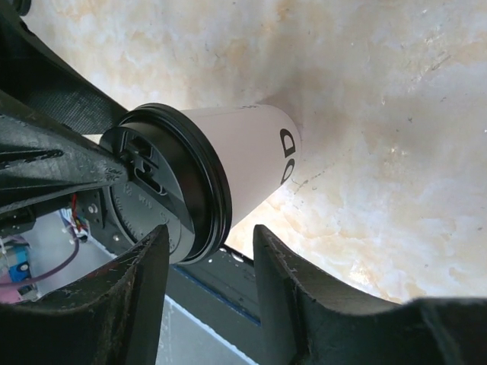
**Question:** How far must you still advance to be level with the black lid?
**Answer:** That'd be 1.4 cm.

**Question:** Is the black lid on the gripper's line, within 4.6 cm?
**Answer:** yes

